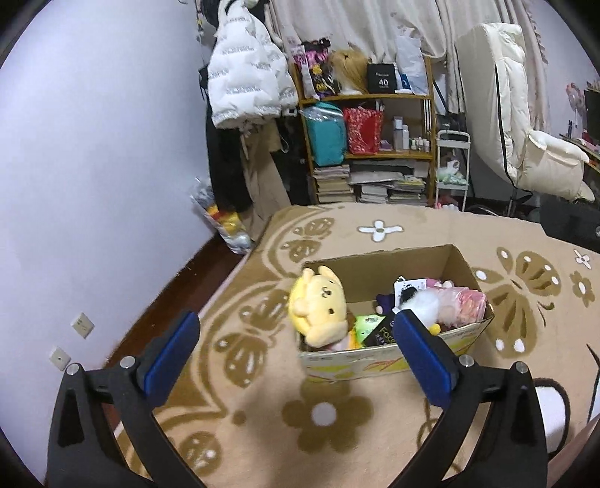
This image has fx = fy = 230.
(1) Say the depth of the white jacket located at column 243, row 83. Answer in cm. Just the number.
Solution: 73.3
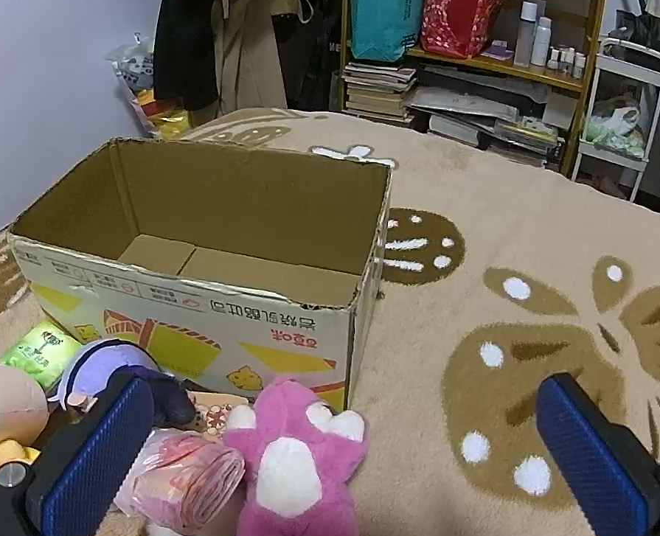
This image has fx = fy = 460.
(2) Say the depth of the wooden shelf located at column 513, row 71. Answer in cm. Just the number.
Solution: 103.3
